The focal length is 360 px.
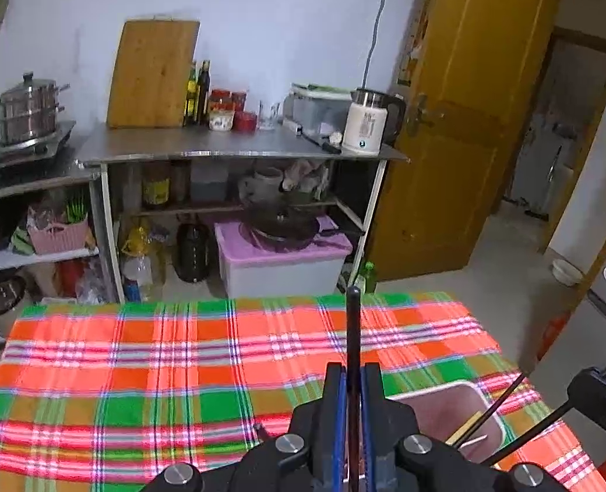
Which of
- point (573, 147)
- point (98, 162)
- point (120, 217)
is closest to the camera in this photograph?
point (98, 162)

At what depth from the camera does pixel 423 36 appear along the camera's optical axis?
1271mm

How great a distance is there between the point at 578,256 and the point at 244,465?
318.6cm

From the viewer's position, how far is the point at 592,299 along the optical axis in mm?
876

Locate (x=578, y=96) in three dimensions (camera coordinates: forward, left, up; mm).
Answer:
(2506, -2598, 1578)

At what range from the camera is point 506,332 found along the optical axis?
1.649 m

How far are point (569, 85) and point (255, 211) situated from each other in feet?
10.836

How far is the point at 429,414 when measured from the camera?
26.3 centimetres

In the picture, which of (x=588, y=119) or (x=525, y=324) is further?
(x=588, y=119)

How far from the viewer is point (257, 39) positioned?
4.398ft

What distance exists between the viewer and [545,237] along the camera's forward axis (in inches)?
103.61

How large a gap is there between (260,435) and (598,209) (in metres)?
2.984

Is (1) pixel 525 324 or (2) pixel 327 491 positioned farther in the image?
(1) pixel 525 324

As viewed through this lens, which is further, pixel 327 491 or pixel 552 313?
pixel 552 313

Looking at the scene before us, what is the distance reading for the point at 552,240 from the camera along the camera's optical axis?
8.397 ft

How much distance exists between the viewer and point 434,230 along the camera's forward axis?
1.823 metres

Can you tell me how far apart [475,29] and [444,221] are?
1027mm

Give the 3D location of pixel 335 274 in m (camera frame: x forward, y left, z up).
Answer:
(1.527, -0.138, -0.122)

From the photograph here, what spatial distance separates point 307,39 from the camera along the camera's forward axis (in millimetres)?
1410

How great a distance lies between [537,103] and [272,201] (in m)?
2.977

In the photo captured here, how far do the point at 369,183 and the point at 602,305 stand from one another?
1028 mm

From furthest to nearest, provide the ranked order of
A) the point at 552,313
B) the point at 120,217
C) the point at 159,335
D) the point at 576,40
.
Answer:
the point at 576,40 > the point at 552,313 > the point at 120,217 > the point at 159,335

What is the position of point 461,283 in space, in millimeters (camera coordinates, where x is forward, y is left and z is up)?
(1989, -944, -215)
